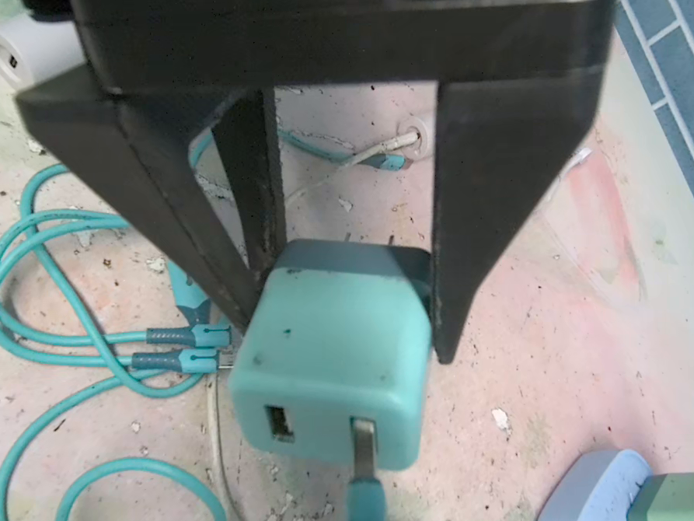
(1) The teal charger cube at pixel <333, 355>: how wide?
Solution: 4.0 centimeters
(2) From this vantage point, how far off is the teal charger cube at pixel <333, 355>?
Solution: 11.0 centimeters
